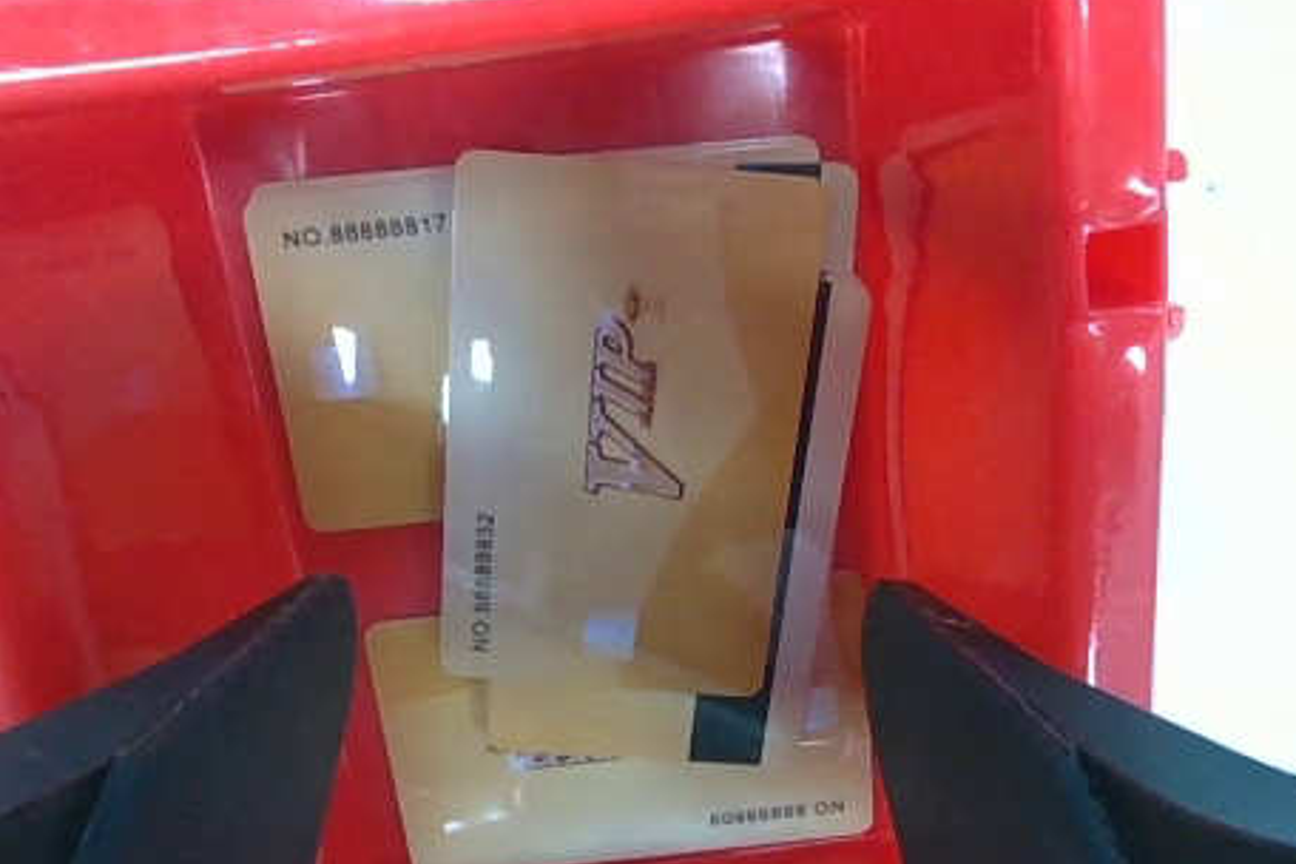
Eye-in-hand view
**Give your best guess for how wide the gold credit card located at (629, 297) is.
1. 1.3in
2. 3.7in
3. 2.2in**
3. 2.2in

